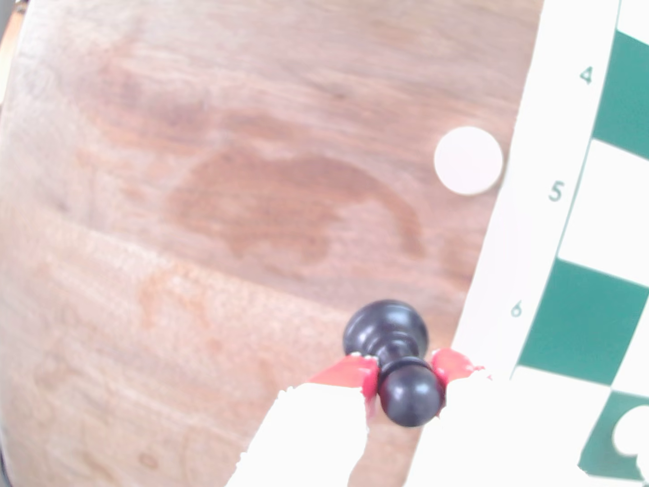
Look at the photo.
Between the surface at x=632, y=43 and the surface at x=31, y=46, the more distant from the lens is the surface at x=31, y=46.
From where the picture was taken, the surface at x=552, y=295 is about 159 mm away.
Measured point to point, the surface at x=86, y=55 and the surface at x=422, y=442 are 181 mm apart.
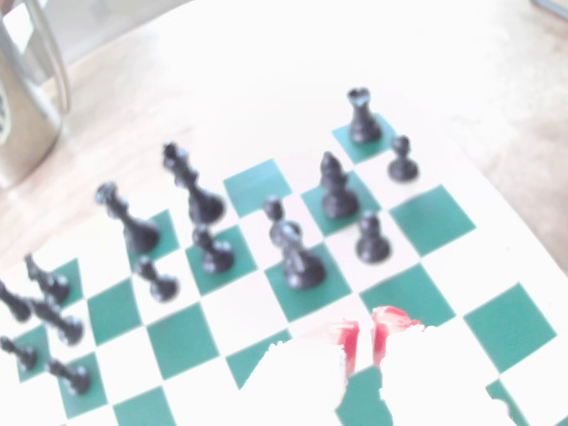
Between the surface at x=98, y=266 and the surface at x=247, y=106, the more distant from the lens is the surface at x=247, y=106.
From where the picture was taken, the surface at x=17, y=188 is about 379 mm away.
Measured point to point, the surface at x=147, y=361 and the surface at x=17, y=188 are 243 mm apart.
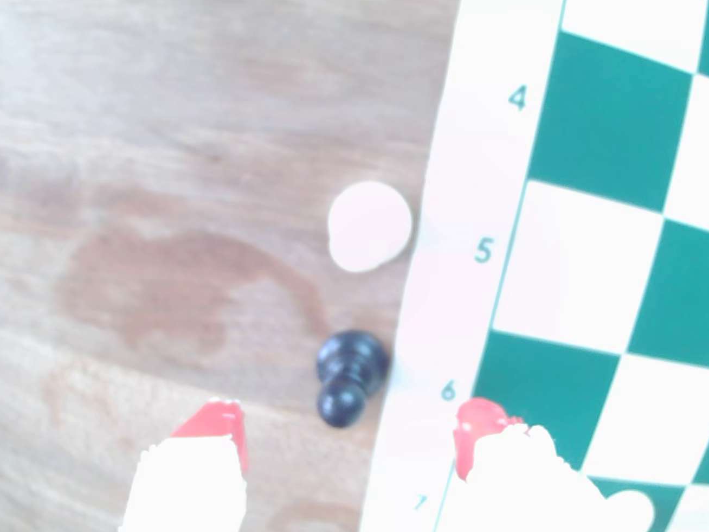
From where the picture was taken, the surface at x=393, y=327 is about 169 mm away.
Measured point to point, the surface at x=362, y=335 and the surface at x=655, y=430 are 87 mm apart.
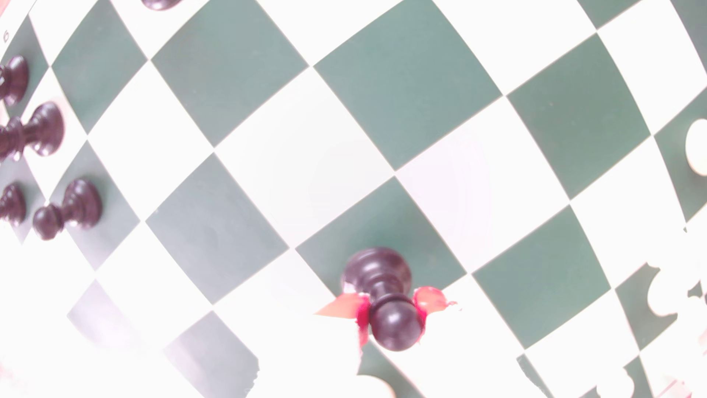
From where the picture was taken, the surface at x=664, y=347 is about 139 mm away.
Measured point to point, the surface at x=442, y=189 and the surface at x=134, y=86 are 101 mm apart.
